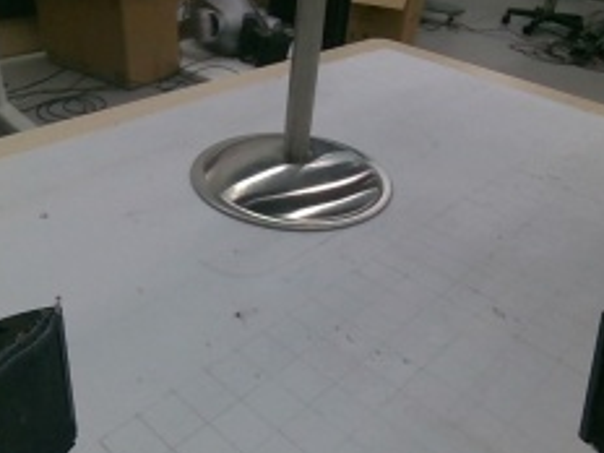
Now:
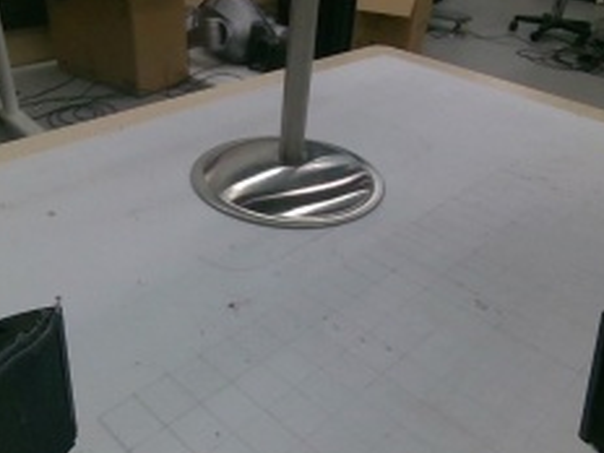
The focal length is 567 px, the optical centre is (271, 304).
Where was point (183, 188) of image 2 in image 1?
[183, 188]
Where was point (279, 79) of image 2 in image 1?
[281, 73]
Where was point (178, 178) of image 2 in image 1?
[177, 177]
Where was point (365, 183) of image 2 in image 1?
[372, 182]
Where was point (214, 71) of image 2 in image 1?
[206, 63]
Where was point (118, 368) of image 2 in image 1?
[119, 385]
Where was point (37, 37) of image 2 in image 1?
[25, 28]
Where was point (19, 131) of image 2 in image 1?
[8, 125]
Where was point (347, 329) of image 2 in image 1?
[361, 340]
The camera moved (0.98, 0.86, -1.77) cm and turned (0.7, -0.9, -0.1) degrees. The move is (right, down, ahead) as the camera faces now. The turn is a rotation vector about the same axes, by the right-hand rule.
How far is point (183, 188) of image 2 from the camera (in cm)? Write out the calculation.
Same point in image 1: (183, 188)
Lens distortion: small
Corrected for the turn = (183, 188) rotated by (-0.7, 0.9, 0.1) degrees = (192, 195)
Parallax in x = 192 - 183 = 9 px, too small to triangulate
Estimated depth ~ 42.5 cm
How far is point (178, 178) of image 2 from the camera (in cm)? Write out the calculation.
Same point in image 1: (177, 177)
Lens distortion: small
Corrected for the turn = (177, 177) rotated by (-0.7, 0.9, 0.1) degrees = (187, 184)
Parallax in x = 187 - 178 = 9 px, too small to triangulate
Estimated depth ~ 43.7 cm
